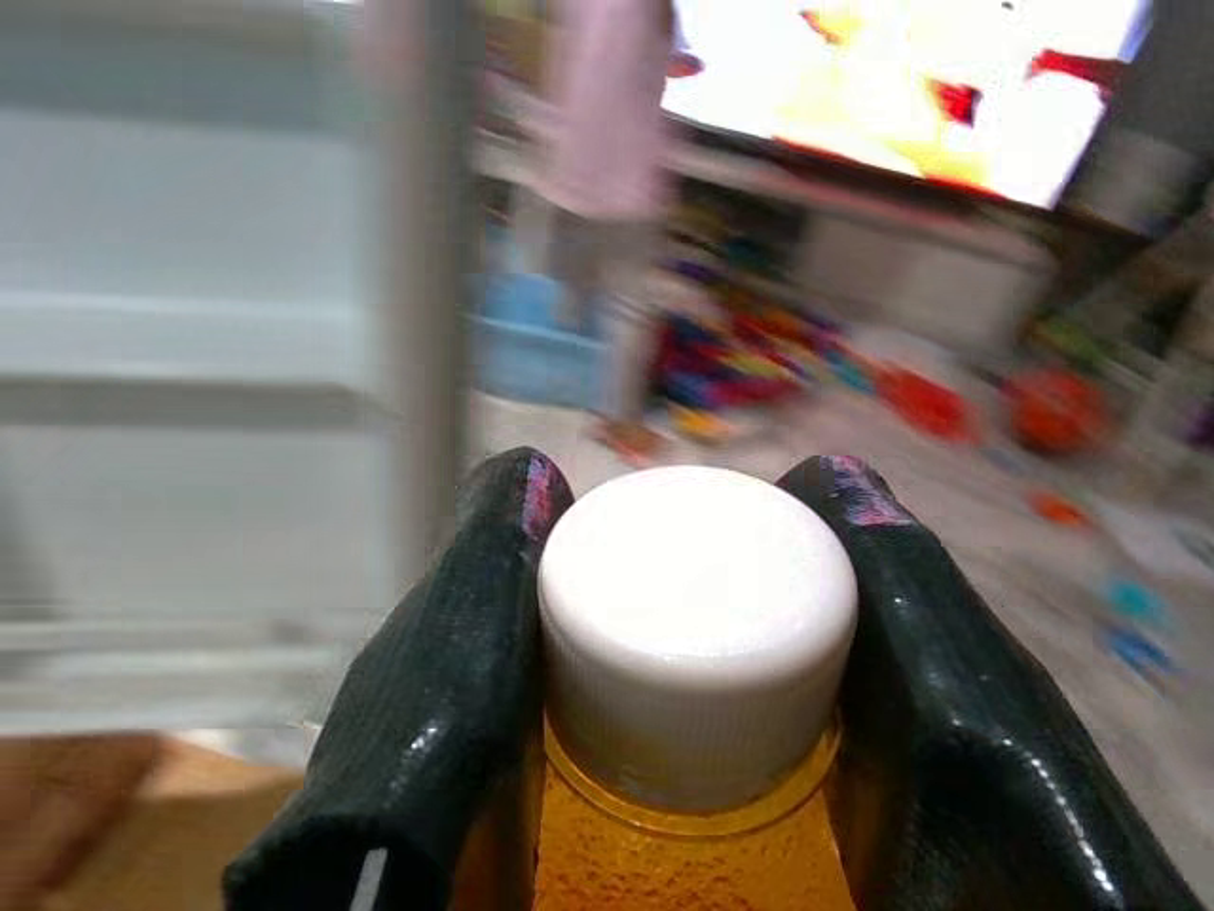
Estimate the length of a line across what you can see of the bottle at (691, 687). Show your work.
Real size ≈ 2.5 cm
Edges: (548, 687), (836, 689)
Size in the image = √((836 - 548)² + (689 - 687)²) = 288 px
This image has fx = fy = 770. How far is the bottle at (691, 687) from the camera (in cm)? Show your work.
Distance = focal length × real size / size in the image = 770 × 2.5 / 288 = 6.7 cm
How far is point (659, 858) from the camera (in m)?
0.071
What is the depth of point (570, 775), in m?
0.072
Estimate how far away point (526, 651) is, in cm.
6.3
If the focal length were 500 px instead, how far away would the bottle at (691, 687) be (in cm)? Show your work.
Distance = focal length × real size / size in the image = 500 × 2.5 / 288 = 4.3 cm
